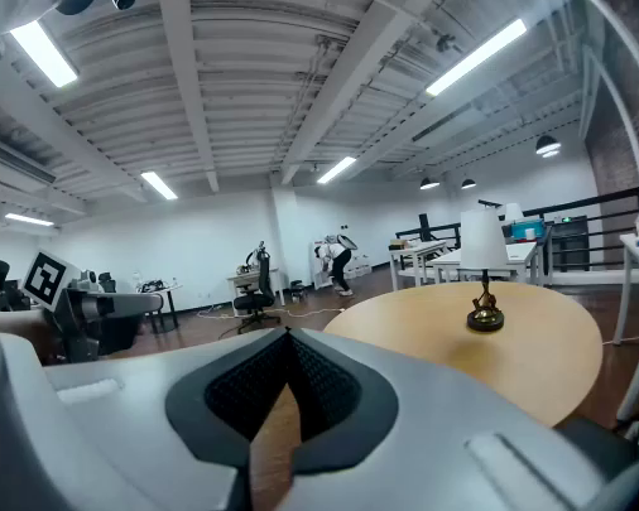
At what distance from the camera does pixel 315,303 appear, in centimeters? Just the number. 351.8
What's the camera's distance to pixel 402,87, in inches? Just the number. 81.1
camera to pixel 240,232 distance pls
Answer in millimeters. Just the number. 4128
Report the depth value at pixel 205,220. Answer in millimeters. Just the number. 3769
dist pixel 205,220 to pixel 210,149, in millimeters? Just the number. 1800
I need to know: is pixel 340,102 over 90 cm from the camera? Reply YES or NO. YES
